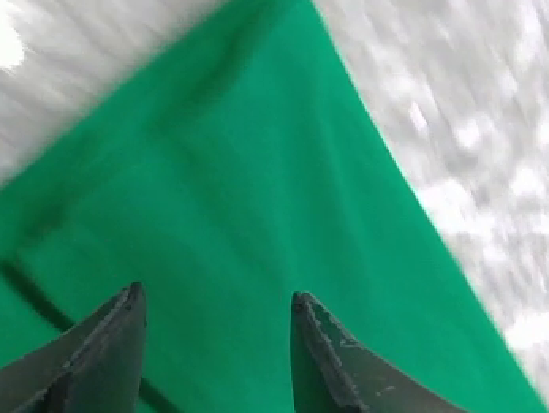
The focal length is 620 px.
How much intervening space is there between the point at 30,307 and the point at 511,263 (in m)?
0.211

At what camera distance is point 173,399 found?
21.0 cm

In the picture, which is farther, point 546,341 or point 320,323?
point 546,341

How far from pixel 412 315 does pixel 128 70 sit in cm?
15.0

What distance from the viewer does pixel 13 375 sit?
3.47 inches

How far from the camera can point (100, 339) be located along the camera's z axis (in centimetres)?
10.6

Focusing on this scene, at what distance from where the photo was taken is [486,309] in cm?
28.8

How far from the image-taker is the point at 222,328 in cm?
21.6

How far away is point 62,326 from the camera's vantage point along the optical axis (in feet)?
0.630

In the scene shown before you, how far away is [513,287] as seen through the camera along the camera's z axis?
0.293 metres

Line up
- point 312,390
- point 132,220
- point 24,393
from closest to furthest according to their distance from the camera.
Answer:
point 24,393, point 312,390, point 132,220

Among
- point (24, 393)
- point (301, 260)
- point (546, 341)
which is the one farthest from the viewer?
point (546, 341)

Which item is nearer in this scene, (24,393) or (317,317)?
(24,393)

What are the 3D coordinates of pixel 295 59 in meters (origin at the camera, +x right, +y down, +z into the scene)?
(0.007, -0.050, 0.214)

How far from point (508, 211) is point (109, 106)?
0.602 feet

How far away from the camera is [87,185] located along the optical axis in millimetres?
190

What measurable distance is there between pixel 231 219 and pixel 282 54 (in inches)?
2.29

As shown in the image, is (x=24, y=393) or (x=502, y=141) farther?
(x=502, y=141)

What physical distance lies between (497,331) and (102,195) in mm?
196

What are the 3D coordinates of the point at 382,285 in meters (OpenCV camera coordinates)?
(0.042, 0.032, 0.248)

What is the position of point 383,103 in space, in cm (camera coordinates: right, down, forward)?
(4.1, -3.9, 23.8)

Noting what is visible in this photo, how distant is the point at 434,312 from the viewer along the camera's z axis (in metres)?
0.265

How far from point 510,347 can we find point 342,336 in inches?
8.54
